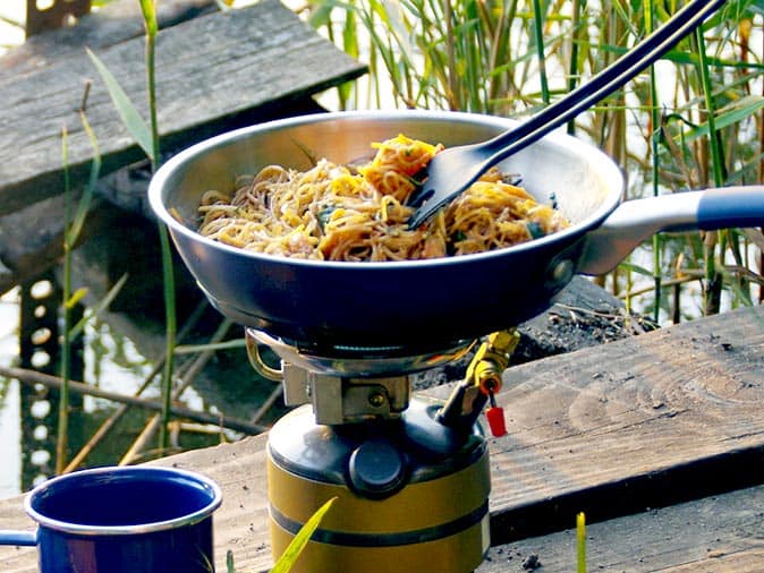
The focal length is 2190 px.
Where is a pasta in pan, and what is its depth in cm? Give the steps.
Pixel: (372, 210)
Endpoints: (198, 210), (566, 220)
Size in the image = sqrt((566 - 198)**2 + (220 - 210)**2) = 368 px
True size ~ 15.9 cm
Depth = focal length * true size / size in the image = 2190 * 15.9 / 368 = 94.6 cm
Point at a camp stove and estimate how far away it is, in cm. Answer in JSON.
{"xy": [387, 469], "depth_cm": 94.8}
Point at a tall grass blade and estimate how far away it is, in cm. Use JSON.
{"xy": [280, 566], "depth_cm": 86.0}
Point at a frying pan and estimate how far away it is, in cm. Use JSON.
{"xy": [483, 275], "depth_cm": 87.6}
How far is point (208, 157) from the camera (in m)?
0.98
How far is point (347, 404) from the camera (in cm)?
95.9
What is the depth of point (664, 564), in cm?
103.5
